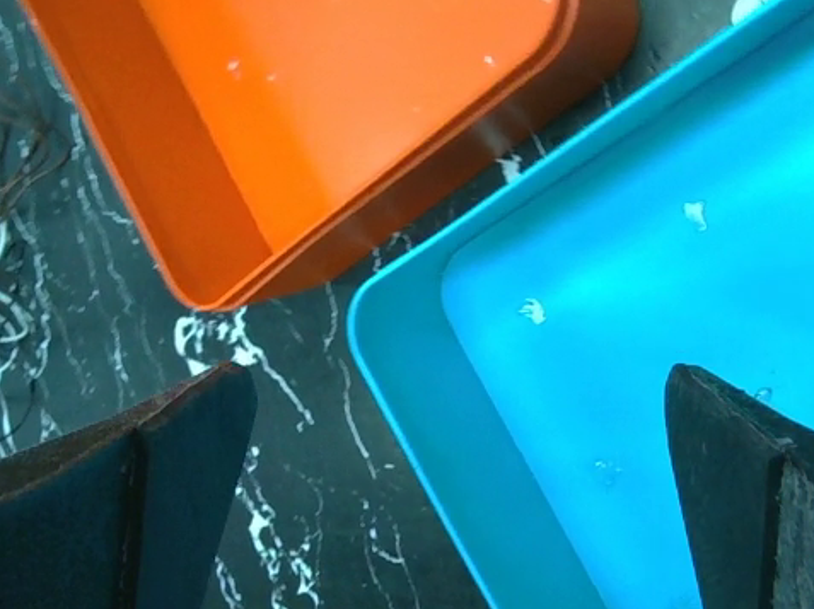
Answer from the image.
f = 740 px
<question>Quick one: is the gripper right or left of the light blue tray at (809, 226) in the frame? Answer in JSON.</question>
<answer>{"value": "left"}</answer>
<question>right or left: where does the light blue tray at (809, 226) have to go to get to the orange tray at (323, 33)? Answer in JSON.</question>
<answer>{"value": "left"}</answer>
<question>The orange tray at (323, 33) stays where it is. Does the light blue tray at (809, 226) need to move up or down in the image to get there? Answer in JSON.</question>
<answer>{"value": "up"}</answer>
